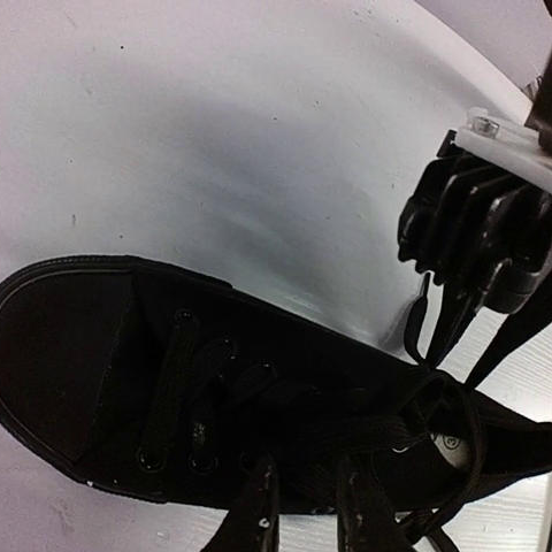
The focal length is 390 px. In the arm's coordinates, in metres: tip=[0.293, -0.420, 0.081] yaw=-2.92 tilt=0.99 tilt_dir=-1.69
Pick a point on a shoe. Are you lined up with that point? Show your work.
Shoe: at (163, 385)
Going straight down, the gripper lands at: (314, 467)
Offset right in the image ≈ -0.037 m
Offset up in the image ≈ 0.022 m
Image right, in the arm's axes = (cos(yaw), sin(yaw)) = (cos(-2.92), sin(-2.92)) = (-0.976, -0.220)
Image up, in the arm's axes = (-sin(yaw), cos(yaw)) = (0.220, -0.976)
Move = offset right × image right + offset up × image up = -0.037 × (-0.976, -0.220) + 0.022 × (0.220, -0.976) = (0.041, -0.013) m
Goal = tip + move = (0.293, -0.420) + (0.041, -0.013) = (0.334, -0.433) m
Length of the move = √(0.041² + (-0.013)²) = 0.043 m
Lined up (within 0.02 m)? 0.043 ≥ 0.02, so no
